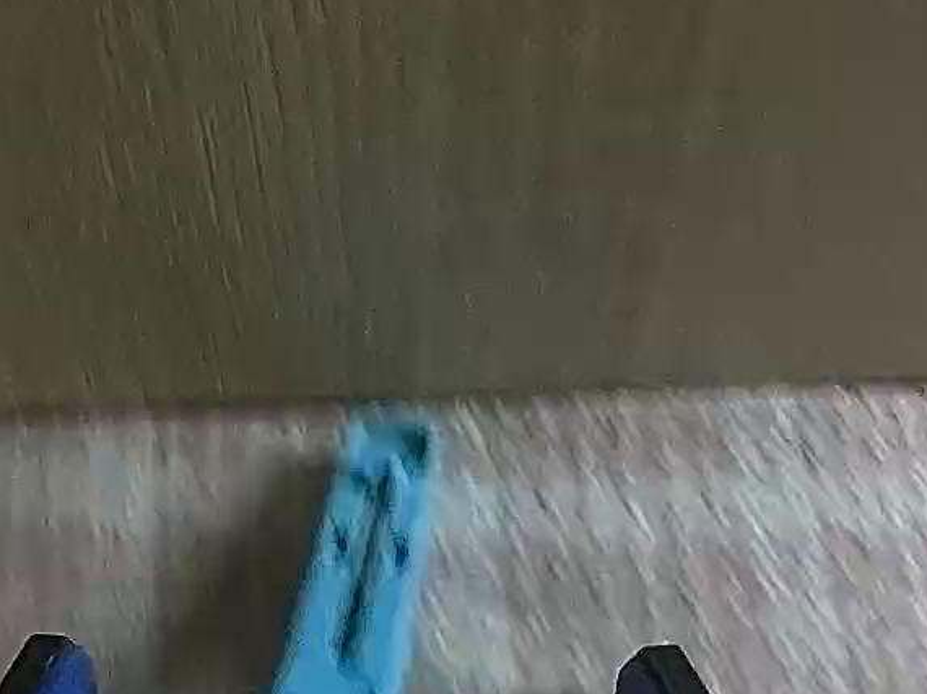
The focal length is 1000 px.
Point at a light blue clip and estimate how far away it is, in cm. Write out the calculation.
Pixel: (360, 631)
Endpoints: (290, 616), (415, 638)
Span in pixels = √((415 − 290)² + (638 − 616)²) = 127 px
True span ≈ 1.7 cm
Distance = focal length × true span / span in pixels = 1000 × 1.7 / 127 = 13.4 cm
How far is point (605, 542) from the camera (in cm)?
14.2
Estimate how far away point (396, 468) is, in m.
0.14
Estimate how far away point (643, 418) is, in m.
0.15
